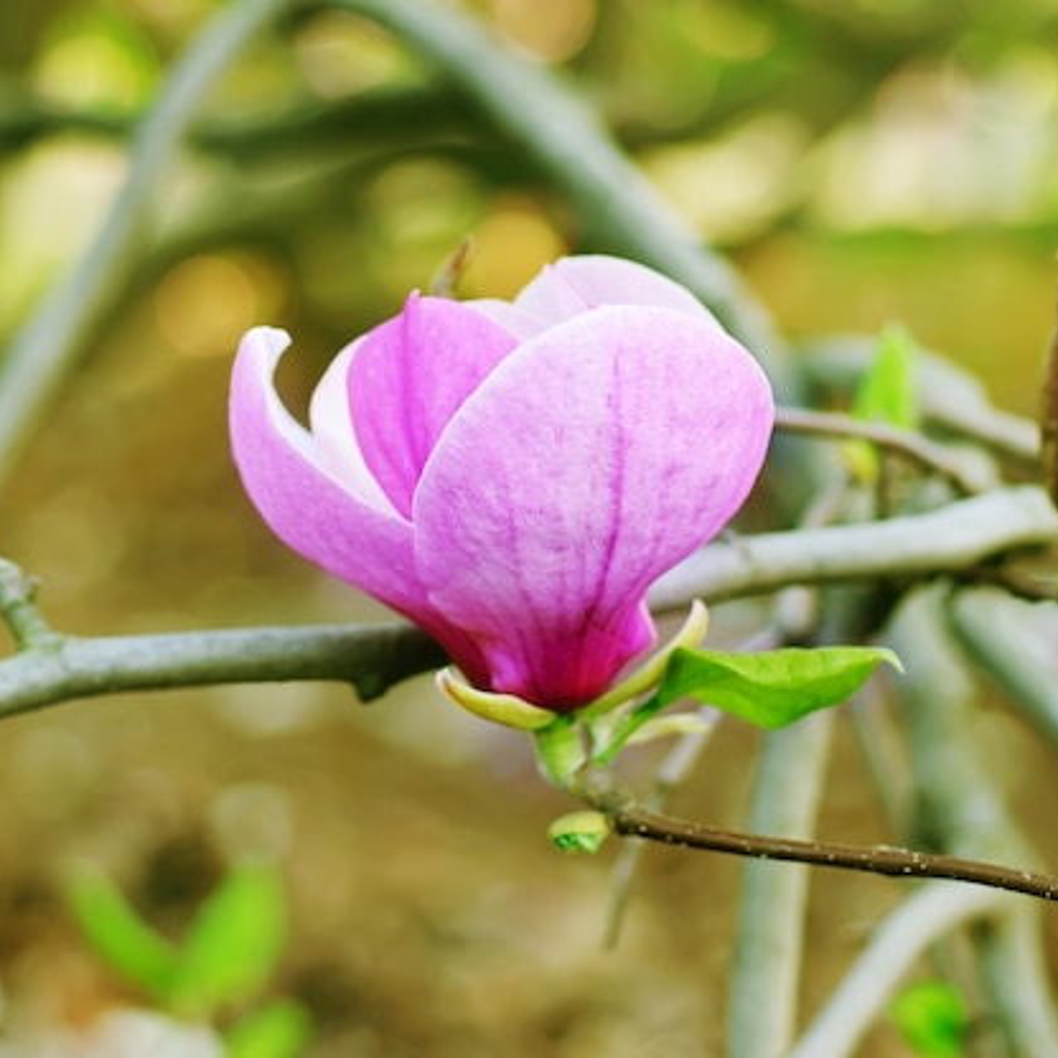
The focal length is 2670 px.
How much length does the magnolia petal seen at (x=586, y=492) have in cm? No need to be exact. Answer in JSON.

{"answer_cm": 7}

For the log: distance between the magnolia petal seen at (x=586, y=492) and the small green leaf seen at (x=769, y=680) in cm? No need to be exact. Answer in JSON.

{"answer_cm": 5}

